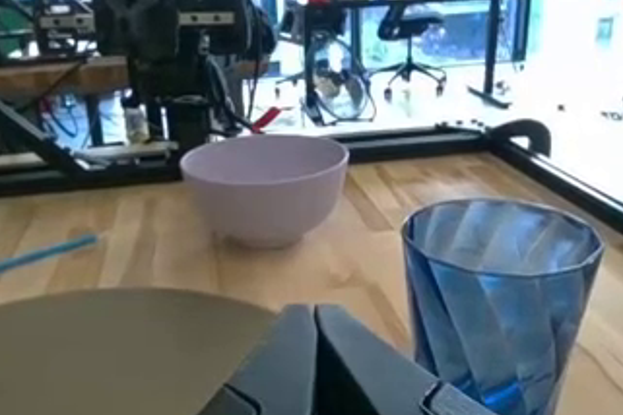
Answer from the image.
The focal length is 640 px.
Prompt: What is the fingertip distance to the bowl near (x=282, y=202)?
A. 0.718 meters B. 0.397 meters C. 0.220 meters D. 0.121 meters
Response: B

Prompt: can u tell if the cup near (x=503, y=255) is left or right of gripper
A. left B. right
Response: B

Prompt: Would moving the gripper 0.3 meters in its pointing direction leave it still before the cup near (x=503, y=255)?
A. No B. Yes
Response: A

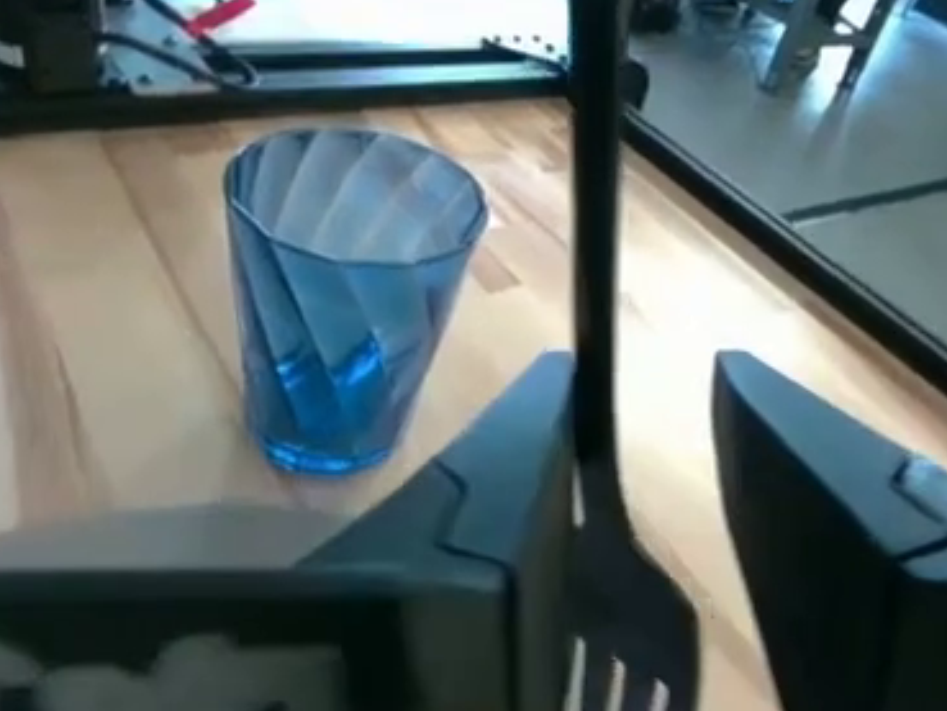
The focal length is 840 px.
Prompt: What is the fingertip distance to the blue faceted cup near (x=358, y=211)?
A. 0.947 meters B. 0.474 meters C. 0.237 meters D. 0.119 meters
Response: C

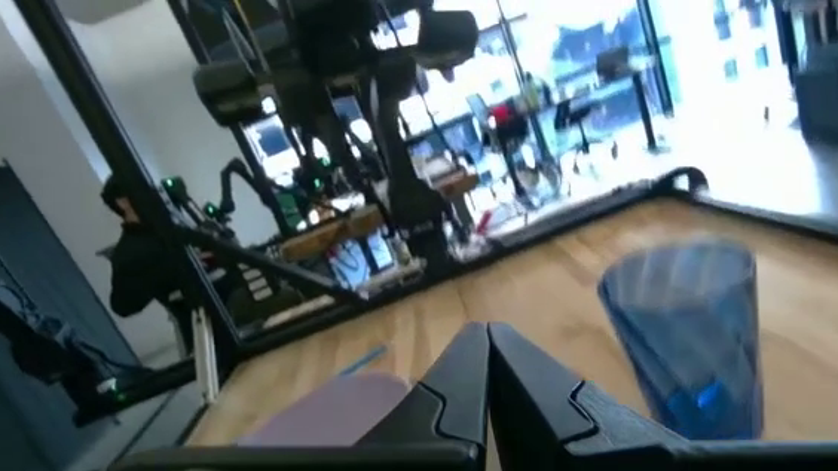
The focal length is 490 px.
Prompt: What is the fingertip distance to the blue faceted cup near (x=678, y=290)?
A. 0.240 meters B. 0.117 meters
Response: A

